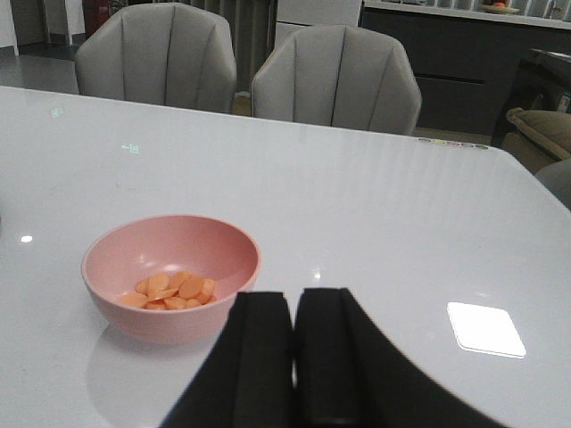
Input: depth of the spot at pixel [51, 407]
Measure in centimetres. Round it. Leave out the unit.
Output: 29
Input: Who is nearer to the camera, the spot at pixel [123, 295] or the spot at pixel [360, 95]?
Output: spot at pixel [123, 295]
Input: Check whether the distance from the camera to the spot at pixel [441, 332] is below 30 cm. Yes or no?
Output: no
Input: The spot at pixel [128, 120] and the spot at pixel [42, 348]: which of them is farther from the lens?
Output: spot at pixel [128, 120]
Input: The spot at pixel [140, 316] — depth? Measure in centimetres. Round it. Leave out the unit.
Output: 29
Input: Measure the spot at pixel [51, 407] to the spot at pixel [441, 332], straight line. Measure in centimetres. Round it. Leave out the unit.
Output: 31
